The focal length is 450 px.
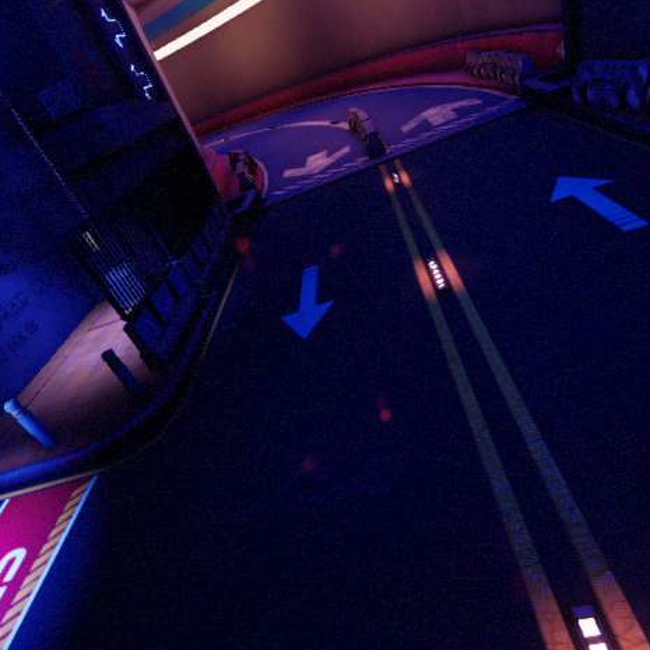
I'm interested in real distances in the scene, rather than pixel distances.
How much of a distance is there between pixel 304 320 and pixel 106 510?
4.45 m

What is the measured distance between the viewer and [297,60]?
124 feet

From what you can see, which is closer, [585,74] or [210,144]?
[585,74]

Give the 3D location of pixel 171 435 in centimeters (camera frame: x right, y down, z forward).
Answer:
(-246, 178, 708)

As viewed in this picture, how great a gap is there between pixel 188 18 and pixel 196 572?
159 ft

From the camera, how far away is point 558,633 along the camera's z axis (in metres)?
3.26

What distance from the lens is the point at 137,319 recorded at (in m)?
8.39

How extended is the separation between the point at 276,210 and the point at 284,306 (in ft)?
23.2

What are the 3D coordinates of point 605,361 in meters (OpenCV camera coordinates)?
(3.24, 0.43, 5.16)

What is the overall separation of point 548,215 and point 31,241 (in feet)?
40.9

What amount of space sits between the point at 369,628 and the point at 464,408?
8.54ft

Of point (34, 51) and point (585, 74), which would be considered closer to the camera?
point (34, 51)

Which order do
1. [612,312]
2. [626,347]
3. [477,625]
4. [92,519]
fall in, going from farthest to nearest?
[92,519], [612,312], [626,347], [477,625]

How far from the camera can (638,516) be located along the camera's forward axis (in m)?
3.72

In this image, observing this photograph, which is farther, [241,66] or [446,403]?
[241,66]

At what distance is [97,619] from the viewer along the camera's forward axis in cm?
480

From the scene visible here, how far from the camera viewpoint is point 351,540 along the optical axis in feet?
14.7

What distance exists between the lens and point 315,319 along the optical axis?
8401mm

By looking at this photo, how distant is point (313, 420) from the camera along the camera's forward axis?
20.2 feet

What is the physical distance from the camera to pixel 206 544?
16.7 feet

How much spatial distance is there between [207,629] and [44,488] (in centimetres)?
451

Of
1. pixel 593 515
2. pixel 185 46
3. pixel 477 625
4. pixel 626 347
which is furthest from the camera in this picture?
pixel 185 46

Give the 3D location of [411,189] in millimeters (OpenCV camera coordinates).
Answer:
(2317, -3607, 12147)
